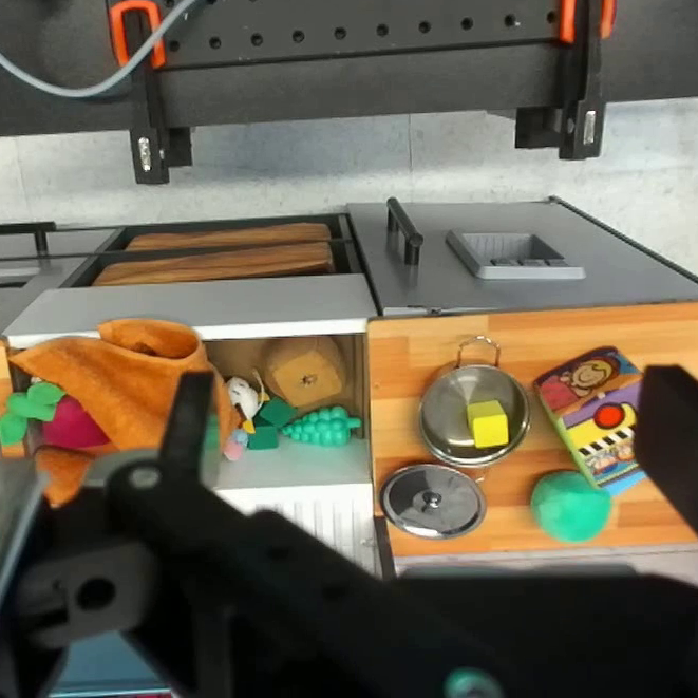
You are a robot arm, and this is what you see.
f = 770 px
Side to side, the width of the lid at (430, 493) is about 98 mm.
The z-distance from the camera to the yellow cube is 697 mm.
